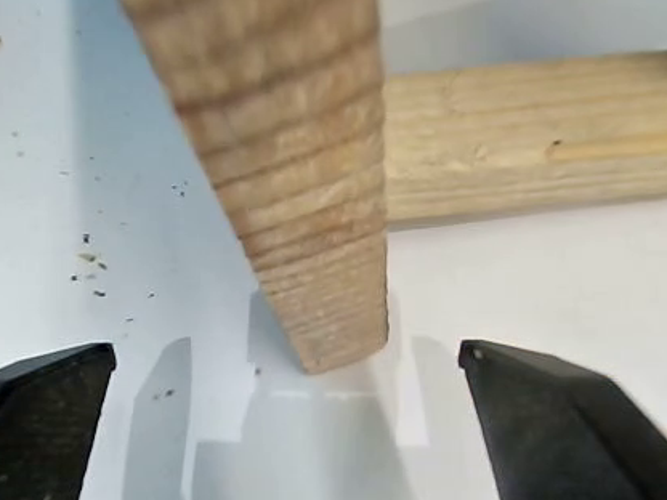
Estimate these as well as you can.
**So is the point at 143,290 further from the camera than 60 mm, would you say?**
Yes.

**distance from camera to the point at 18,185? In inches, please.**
It's about 6.9 in away.

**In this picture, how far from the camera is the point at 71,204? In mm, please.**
I'd estimate 168 mm.

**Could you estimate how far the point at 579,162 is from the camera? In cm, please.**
Its depth is about 13.1 cm.

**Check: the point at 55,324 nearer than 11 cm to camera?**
No.

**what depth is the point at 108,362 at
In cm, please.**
Maybe 9.3 cm.

